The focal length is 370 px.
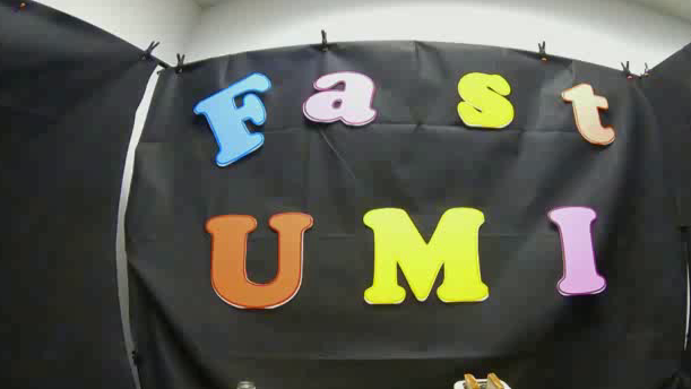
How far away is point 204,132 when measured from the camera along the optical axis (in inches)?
43.87

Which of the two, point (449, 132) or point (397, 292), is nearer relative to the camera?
point (397, 292)

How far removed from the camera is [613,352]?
0.699 meters

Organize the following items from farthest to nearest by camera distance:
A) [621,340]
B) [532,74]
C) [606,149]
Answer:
1. [532,74]
2. [606,149]
3. [621,340]

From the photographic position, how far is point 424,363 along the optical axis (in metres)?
0.802

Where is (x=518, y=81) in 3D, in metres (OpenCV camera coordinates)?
(0.537, -0.456, 1.049)

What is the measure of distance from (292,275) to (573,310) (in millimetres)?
771

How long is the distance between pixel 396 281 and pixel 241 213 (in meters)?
0.486

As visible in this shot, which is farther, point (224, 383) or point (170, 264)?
point (170, 264)

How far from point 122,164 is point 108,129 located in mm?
144

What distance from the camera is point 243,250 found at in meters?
0.964

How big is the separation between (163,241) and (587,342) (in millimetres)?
1264

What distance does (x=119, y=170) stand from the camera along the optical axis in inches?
38.59

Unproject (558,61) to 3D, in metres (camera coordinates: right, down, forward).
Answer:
(0.709, -0.598, 1.058)

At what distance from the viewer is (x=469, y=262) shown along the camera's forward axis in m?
0.891

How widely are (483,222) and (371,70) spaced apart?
650 mm

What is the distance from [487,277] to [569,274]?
23.2 centimetres

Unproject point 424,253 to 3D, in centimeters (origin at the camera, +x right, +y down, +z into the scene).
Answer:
(20.7, 17.4, 91.7)

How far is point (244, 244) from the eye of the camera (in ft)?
3.181

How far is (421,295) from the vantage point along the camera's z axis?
87.9 cm

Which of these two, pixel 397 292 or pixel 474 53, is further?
pixel 474 53

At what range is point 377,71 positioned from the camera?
111.9 cm

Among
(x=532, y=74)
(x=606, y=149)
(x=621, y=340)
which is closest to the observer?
(x=621, y=340)
